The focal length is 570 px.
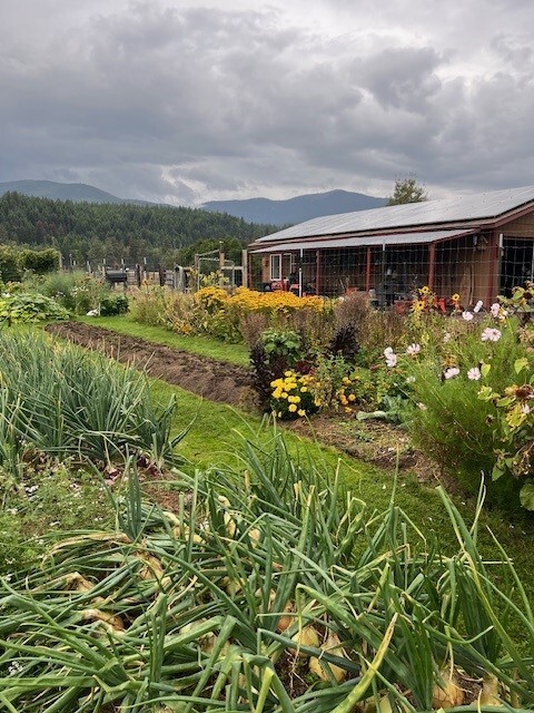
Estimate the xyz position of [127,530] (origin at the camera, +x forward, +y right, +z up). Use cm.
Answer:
(205, -50, -62)

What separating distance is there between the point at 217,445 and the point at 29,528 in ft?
9.06

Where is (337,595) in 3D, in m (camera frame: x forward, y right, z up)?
(1.41, 0.17, -0.59)

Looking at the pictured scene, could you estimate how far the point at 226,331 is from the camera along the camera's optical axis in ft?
38.6

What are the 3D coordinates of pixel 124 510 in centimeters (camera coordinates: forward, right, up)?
(231, -57, -62)

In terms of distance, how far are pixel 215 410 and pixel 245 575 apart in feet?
15.1

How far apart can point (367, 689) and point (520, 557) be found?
7.38 feet

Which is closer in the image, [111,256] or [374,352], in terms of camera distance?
[374,352]

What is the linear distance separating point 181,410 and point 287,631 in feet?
15.9

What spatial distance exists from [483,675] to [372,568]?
32 centimetres

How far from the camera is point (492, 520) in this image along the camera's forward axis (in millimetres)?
3443

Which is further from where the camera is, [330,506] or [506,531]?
[506,531]

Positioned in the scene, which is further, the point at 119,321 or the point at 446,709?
the point at 119,321

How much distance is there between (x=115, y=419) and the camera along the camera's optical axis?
3.40 metres

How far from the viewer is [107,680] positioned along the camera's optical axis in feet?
4.37

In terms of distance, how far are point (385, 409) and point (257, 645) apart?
15.4 feet

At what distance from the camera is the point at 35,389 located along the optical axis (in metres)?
3.52

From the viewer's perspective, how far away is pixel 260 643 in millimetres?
1300

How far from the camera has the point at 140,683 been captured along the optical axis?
1.29 m

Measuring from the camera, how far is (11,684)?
1.35 meters

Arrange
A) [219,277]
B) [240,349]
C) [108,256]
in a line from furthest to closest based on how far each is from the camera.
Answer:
[108,256], [219,277], [240,349]

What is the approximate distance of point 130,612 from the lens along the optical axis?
1749mm

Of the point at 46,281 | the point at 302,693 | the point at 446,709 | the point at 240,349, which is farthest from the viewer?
the point at 46,281
